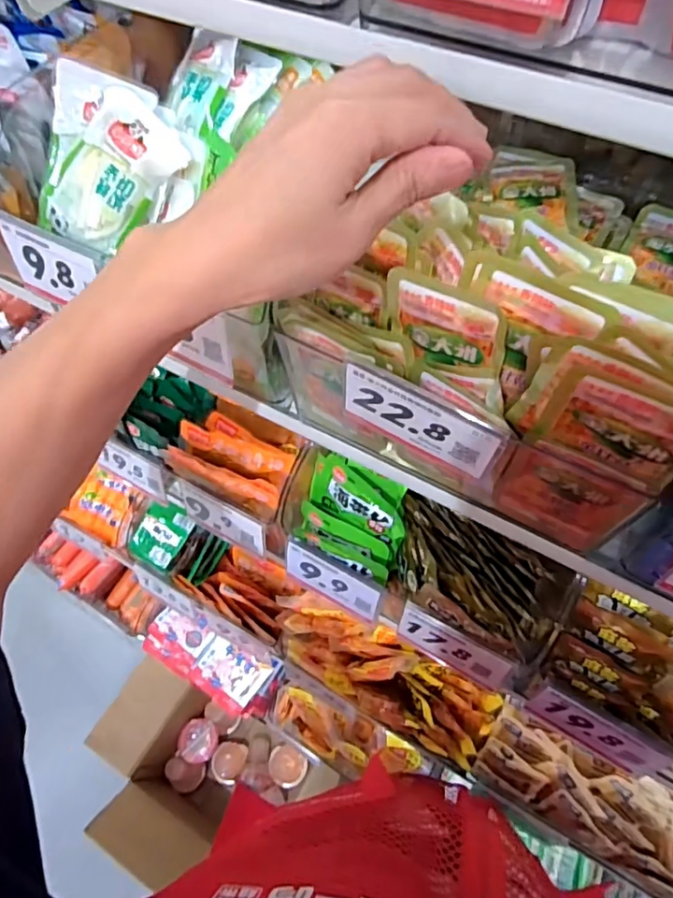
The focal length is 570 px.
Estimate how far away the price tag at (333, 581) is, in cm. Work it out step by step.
Edges: (286, 555), (378, 607)
Physical span ≈ 9.8 cm
Span in pixels = √((378 - 286)² + (607 - 555)²) = 106 px
Distance from the camera = focal length × physical span / span in pixels = 570 × 9.8 / 106 = 52.7 cm
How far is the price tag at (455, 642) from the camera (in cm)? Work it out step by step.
Edges: (401, 617), (512, 683)
Physical span ≈ 11.2 cm
Span in pixels = √((512 - 401)² + (683 - 617)²) = 129 px
Distance from the camera = focal length × physical span / span in pixels = 570 × 11.2 / 129 = 49.5 cm
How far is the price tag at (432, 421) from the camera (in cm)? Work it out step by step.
Edges: (344, 387), (493, 458)
Physical span ≈ 9.7 cm
Span in pixels = √((493 - 344)² + (458 - 387)²) = 165 px
Distance from the camera = focal length × physical span / span in pixels = 570 × 9.7 / 165 = 33.5 cm
